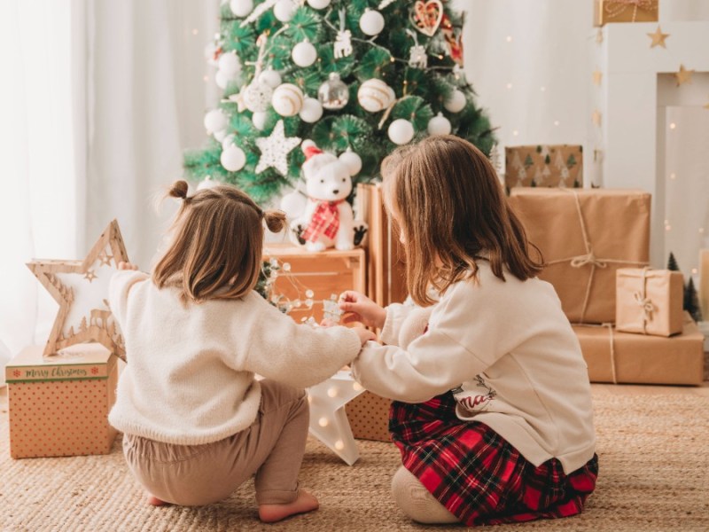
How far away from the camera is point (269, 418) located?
4.58ft

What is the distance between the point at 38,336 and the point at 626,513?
1.92 m

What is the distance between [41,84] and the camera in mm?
2643

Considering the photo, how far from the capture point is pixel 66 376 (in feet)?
5.63

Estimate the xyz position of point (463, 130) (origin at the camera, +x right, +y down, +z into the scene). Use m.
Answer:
(0.34, -0.42, 2.60)

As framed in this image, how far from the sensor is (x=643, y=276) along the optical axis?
87.3 inches

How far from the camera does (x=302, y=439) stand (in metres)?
1.45

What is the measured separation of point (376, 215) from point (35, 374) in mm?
979

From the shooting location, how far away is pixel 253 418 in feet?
4.39

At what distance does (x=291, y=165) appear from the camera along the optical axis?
2.54 metres

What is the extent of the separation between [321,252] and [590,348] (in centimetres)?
78

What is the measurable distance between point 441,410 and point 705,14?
2.15 m

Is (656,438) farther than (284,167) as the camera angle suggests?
No

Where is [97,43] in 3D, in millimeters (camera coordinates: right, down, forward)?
(-904, -783, 2941)

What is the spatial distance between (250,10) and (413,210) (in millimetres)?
1378

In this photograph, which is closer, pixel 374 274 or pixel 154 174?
pixel 374 274

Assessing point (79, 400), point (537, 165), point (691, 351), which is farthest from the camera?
point (537, 165)

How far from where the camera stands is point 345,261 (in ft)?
8.16

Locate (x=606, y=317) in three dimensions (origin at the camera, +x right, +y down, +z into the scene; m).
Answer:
(0.71, 0.15, 2.36)

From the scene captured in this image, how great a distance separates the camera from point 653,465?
166cm

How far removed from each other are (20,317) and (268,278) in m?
1.15

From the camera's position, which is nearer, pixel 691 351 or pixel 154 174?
pixel 691 351

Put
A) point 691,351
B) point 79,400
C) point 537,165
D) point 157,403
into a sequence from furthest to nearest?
point 537,165
point 691,351
point 79,400
point 157,403
